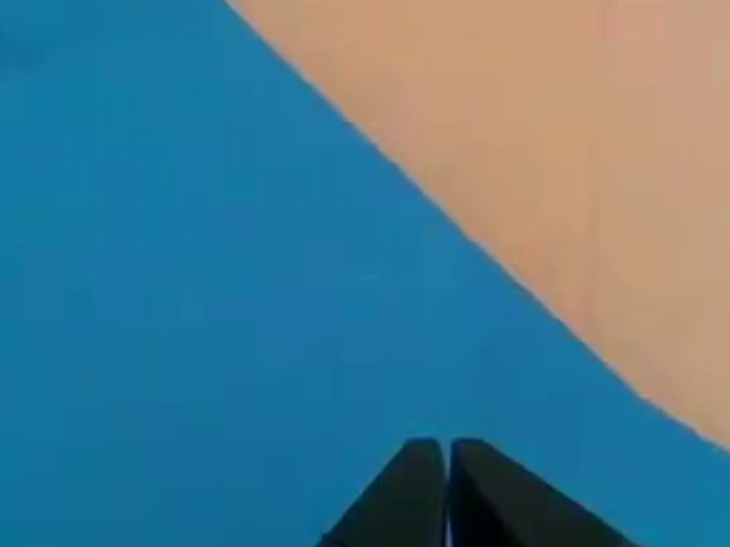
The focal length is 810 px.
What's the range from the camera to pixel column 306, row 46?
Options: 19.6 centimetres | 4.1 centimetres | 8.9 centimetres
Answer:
19.6 centimetres
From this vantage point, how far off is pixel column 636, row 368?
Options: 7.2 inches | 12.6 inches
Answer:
7.2 inches
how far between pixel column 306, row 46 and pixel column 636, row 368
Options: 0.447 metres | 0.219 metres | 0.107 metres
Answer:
0.107 metres
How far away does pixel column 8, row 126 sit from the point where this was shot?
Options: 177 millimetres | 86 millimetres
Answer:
177 millimetres
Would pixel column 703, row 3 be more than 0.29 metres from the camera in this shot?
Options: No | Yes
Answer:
No
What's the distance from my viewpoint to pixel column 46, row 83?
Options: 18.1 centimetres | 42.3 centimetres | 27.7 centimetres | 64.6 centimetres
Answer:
18.1 centimetres
